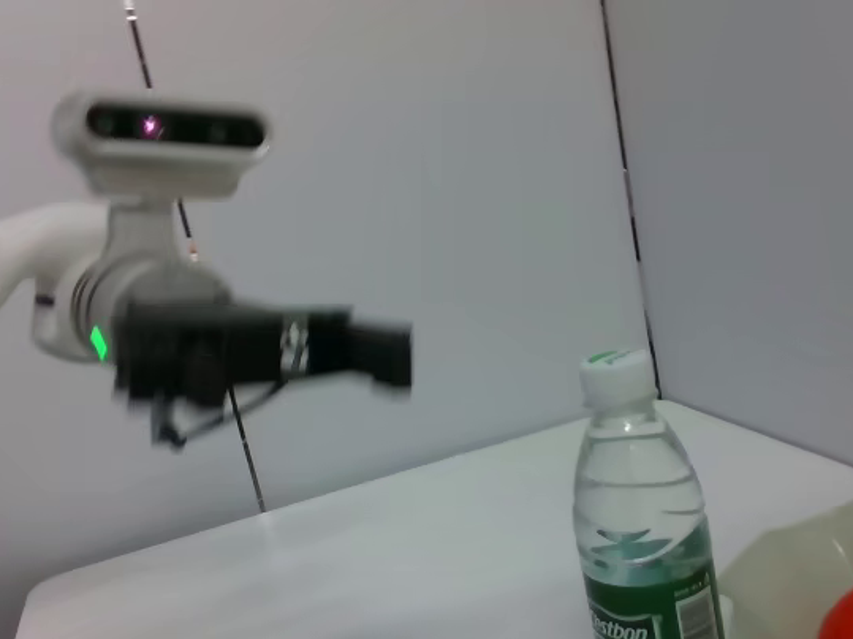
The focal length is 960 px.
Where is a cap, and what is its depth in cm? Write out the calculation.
Location: (617, 378)
Endpoints: (581, 385), (653, 371)
Span in pixels = √((653 - 581)² + (385 - 371)²) = 73 px
True span ≈ 3.1 cm
Depth = focal length · true span / span in pixels = 960 · 3.1 / 73 = 40.8 cm
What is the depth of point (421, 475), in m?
0.867
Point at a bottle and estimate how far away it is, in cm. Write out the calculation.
Location: (643, 536)
Endpoints: (581, 558), (707, 536)
Span in pixels = √((707 - 581)² + (558 - 536)²) = 128 px
True span ≈ 5.7 cm
Depth = focal length · true span / span in pixels = 960 · 5.7 / 128 = 42.8 cm
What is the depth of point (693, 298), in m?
0.849
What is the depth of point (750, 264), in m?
0.753
